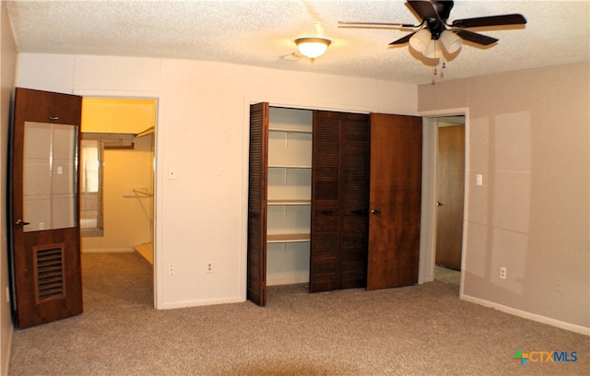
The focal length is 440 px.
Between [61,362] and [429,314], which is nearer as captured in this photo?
[61,362]

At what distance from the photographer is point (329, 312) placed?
165 inches

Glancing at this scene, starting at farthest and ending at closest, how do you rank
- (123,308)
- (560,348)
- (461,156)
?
(461,156) → (123,308) → (560,348)

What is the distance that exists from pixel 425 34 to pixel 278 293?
3116mm

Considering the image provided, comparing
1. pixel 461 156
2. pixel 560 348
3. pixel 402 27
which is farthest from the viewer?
pixel 461 156

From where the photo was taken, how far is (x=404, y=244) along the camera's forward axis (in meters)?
5.12

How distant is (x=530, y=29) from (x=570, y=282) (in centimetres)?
226

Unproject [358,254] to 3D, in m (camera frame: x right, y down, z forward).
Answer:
(0.72, 0.76, 5.04)

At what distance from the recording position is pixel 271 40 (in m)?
3.50

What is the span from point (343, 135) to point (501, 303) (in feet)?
7.72

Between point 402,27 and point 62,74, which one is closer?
point 402,27

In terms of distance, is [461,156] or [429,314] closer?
[429,314]

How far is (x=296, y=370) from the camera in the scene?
3.02 metres

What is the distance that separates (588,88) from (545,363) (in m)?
2.33

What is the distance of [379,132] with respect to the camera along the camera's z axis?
490 centimetres

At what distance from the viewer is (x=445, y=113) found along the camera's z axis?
4965 millimetres

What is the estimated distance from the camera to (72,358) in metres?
3.13

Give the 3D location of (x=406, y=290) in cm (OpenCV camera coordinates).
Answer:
(125, 116, 498)

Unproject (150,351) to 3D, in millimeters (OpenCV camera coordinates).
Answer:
(-1063, 1205, 3260)

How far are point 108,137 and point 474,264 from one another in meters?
5.38

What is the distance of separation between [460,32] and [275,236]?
9.91ft

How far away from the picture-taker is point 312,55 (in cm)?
339

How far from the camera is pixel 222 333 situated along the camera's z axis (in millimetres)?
3639
